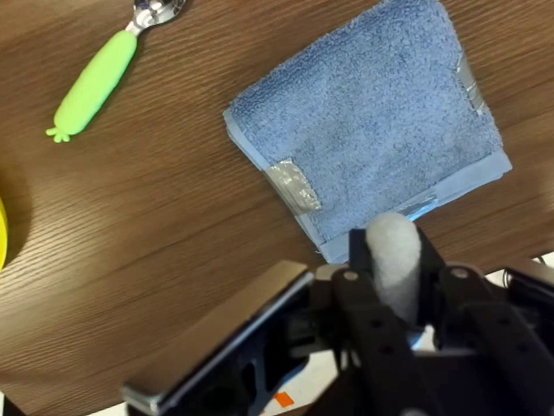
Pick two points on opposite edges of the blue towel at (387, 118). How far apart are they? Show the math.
Real size ~ 16.7 cm
Endpoints: (271, 180), (471, 74)
Size in pixels = sqrt((471 - 271)**2 + (180 - 74)**2) = 226 px
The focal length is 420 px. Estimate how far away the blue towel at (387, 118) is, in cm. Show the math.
Depth = focal length * real size / size in pixels = 420 * 16.7 / 226 = 31.0 cm
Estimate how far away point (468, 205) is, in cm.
38.2
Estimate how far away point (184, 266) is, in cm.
39.0
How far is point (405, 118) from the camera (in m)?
0.312
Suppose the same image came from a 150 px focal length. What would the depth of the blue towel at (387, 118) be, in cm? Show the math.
Depth = focal length * real size / size in pixels = 150 * 16.7 / 226 = 11.1 cm
